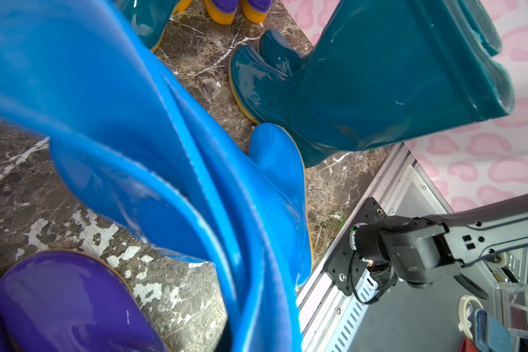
Input: If a depth map placed the purple rain boot at (68,307) at the distance where the teal boot at (148,13) really is, would the mapped distance for the purple rain boot at (68,307) be too low or too high?
[A] too low
[B] too high
Output: B
Input: When the teal boot at (148,13) is pulled away from the purple rain boot at (68,307), which side of the teal boot at (148,13) goes first, right or left?
[A] right
[B] left
Output: A
Input: Split the photo with one vertical cut so the purple rain boot at (68,307) and the teal boot at (148,13) land in different parts: is the teal boot at (148,13) in the right or left part?
[A] right
[B] left
Output: A
